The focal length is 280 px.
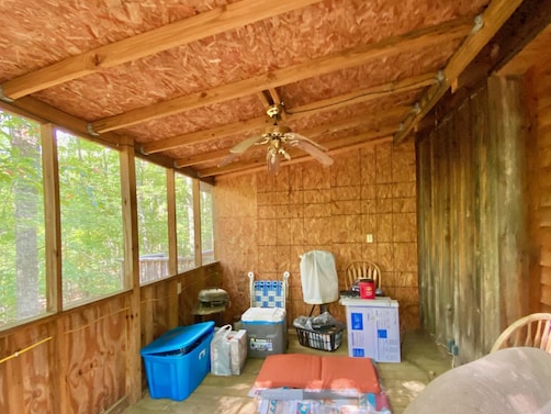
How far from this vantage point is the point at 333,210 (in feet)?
14.4

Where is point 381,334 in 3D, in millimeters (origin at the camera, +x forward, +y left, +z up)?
(3149, -1257, -1522)

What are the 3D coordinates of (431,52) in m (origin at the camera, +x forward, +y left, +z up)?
(2.18, -1.18, 1.15)

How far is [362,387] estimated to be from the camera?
8.04 ft

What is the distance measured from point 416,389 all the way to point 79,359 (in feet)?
9.71

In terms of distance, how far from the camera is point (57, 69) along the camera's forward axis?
157 centimetres

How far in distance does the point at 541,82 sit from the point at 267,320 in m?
3.24

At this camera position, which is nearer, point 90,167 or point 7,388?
point 7,388

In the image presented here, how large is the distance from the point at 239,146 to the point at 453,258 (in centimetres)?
256

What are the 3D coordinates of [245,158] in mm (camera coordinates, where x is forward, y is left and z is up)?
(4279, 458, 710)

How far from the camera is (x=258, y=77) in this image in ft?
6.64

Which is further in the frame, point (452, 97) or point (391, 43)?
point (452, 97)

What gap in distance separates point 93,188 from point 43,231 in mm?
572

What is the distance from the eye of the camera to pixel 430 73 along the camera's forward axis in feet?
8.16

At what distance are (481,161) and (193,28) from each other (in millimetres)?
2393

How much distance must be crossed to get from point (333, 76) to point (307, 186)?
2322 mm

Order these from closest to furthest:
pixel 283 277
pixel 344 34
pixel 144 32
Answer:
pixel 144 32 → pixel 344 34 → pixel 283 277

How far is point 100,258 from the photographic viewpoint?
2371mm

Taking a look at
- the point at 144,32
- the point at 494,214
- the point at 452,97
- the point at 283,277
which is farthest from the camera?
the point at 283,277

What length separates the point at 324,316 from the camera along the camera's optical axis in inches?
141

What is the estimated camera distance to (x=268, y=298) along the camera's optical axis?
167 inches

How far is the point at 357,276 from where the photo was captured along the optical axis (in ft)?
13.6

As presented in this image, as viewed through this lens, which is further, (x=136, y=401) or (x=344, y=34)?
(x=136, y=401)
